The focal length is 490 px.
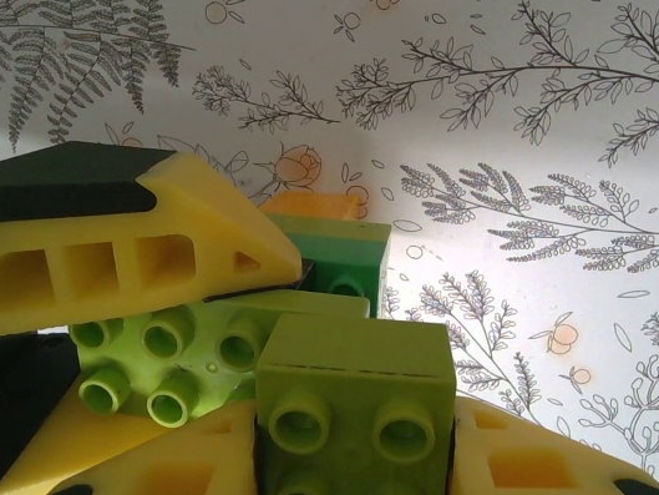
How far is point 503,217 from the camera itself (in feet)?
0.604

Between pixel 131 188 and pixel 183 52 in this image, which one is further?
pixel 183 52

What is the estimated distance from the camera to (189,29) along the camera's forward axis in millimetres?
187

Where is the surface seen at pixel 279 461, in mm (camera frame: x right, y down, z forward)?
(-8, 36, 82)

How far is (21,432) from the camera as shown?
10.5cm

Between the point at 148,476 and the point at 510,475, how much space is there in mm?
53

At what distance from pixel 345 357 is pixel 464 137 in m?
0.124

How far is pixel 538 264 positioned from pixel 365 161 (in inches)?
3.09

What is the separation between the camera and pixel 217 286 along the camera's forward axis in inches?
3.86

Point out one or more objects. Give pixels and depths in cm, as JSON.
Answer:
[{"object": "dark green brick", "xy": [344, 263], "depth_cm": 11.9}, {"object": "green toy block", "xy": [173, 359], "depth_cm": 10.1}, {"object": "single green brick", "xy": [354, 404], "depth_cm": 7.7}]

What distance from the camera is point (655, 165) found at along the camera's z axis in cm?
16.7

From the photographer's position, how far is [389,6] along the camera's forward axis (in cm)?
17.0

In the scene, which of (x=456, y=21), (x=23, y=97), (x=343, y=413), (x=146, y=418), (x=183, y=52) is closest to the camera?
(x=343, y=413)

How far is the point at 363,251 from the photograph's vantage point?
0.420 feet

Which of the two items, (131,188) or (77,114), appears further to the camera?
(77,114)

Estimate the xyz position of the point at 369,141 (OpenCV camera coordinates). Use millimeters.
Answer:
(15, -41, 186)

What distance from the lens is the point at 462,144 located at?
0.587ft

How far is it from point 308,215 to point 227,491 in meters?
0.113
